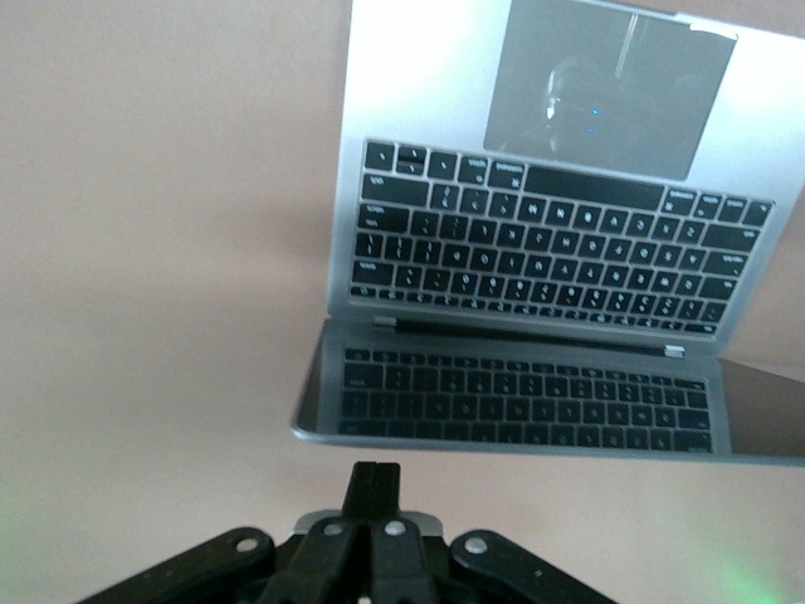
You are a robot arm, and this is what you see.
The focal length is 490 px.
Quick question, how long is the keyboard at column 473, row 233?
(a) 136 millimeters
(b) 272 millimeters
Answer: b
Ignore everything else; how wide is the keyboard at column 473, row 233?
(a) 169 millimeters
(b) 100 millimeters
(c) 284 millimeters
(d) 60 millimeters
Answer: b
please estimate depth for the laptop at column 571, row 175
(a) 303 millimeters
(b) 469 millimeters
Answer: a
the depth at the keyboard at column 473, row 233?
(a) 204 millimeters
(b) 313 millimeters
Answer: b
